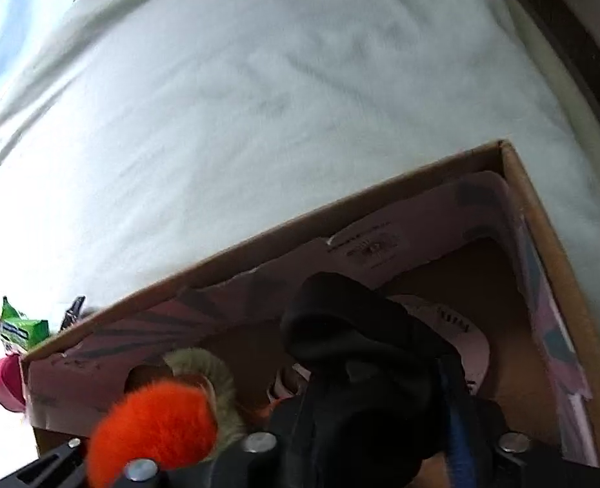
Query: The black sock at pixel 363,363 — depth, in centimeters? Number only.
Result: 9.6
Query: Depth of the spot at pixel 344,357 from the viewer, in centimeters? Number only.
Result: 9.7
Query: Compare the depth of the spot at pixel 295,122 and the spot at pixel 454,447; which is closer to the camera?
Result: spot at pixel 454,447
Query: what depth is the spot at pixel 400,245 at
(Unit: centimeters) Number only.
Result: 14.5
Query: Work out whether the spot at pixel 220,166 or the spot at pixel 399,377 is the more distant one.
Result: spot at pixel 220,166
